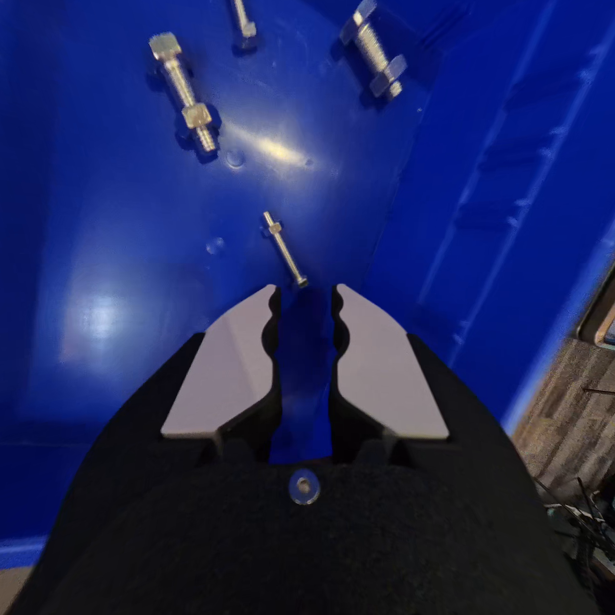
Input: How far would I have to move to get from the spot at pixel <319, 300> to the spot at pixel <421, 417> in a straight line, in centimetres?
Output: 10.6 centimetres
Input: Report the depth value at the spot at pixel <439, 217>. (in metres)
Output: 0.122 metres
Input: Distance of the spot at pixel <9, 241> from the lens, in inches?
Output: 4.4 inches
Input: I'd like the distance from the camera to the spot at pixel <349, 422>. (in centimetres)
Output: 7.0 centimetres
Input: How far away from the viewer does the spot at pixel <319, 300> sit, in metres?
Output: 0.165 metres
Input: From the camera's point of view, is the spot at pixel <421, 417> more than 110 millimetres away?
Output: no
